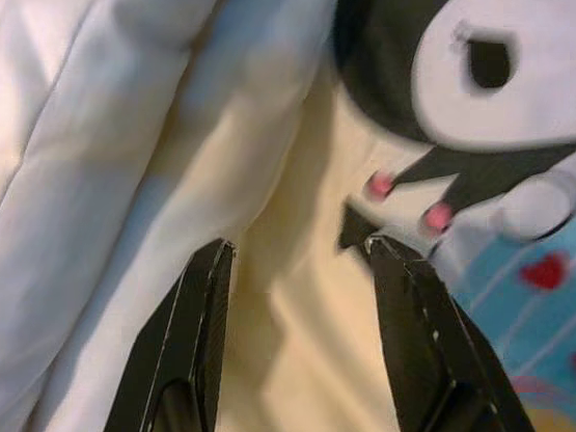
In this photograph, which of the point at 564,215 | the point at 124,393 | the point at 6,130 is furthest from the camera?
the point at 564,215

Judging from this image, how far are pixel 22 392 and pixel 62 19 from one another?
119mm

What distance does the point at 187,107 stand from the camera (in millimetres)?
160

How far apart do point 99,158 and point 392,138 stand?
11.0cm

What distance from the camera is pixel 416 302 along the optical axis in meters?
0.083

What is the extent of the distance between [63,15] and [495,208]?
5.98 inches

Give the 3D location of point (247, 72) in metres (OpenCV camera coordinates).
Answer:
(-0.016, -0.056, 0.165)

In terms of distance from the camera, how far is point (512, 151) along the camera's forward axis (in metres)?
0.151

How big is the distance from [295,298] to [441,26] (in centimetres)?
12.2

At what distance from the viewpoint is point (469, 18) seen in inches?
6.40

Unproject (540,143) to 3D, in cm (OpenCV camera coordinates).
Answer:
(8.5, -2.4, 14.7)

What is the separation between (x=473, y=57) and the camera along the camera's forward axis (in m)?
0.160

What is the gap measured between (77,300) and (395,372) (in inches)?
4.17

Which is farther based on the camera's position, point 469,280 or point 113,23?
point 469,280

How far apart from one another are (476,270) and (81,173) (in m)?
0.133

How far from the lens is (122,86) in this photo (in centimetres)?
12.7

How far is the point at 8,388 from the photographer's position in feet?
0.444

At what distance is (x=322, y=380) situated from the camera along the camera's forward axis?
0.166m

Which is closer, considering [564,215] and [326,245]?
[564,215]

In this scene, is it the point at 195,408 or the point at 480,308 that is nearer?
the point at 195,408

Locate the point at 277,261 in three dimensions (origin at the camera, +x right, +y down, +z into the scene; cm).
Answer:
(-0.5, 1.9, 18.2)

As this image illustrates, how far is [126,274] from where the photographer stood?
0.468 ft

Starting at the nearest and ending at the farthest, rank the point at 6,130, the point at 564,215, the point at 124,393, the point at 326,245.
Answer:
the point at 124,393
the point at 6,130
the point at 564,215
the point at 326,245
